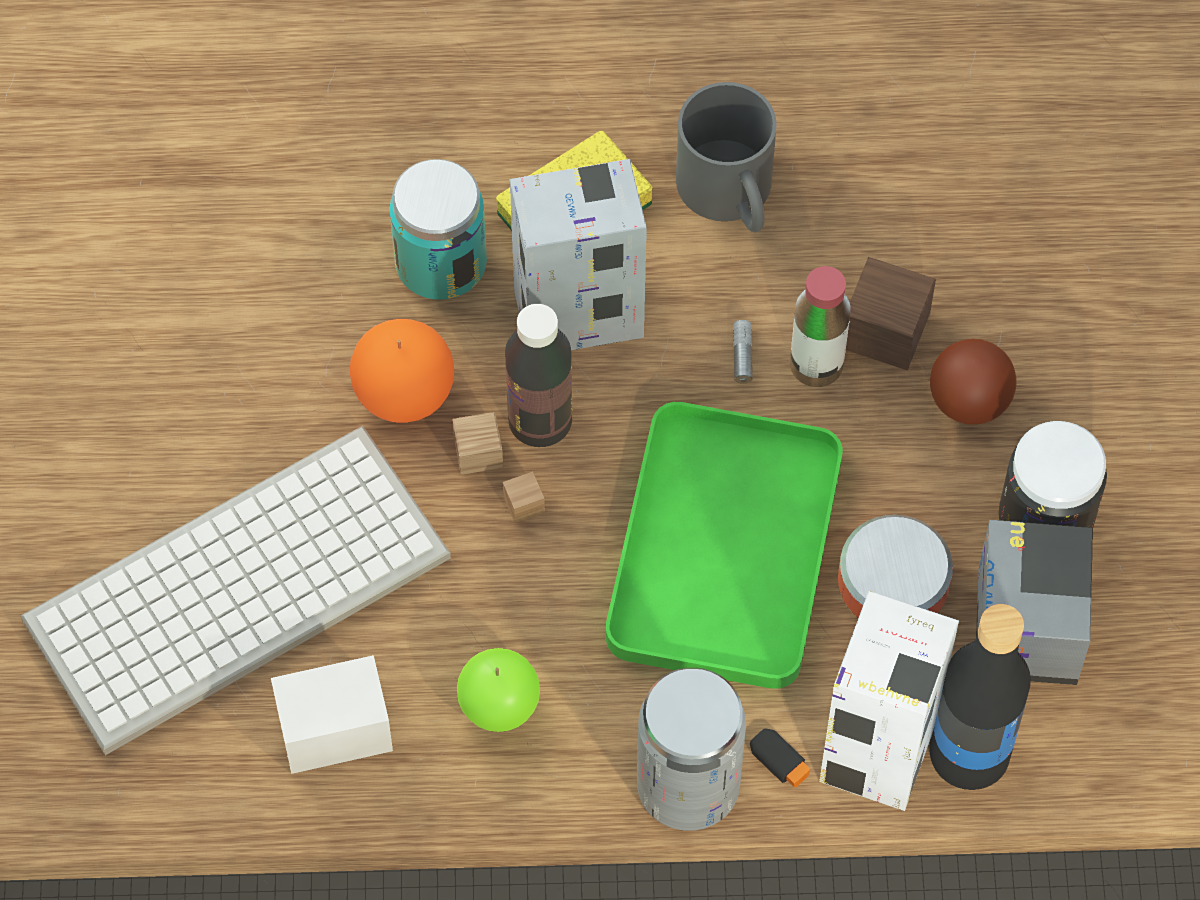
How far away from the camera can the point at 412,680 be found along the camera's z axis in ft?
8.600

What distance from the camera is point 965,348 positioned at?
2680 mm

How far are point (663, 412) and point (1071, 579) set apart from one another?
0.352m

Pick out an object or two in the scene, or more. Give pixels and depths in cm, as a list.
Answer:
- ball (973, 381): 266.7 cm
- jar (438, 229): 268.0 cm

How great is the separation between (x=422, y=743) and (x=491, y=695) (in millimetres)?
77

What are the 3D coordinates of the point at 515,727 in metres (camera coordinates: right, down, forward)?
(-0.063, 0.206, 2.583)

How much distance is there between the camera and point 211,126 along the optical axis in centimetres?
284.6

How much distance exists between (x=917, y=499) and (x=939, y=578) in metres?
0.091

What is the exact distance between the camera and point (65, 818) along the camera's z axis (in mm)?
2570

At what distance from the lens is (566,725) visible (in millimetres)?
2605

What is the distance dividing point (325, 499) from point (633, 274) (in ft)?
0.958

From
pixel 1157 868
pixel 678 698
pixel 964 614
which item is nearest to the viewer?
pixel 678 698

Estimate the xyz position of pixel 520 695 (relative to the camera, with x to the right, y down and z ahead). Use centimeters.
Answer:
(-5.8, 18.0, 256.2)

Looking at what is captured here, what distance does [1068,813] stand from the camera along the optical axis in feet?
8.441

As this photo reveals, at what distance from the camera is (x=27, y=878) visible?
2.576 m

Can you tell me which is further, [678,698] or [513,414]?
[513,414]

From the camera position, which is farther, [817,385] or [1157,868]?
[1157,868]

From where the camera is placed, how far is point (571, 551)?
105.14 inches
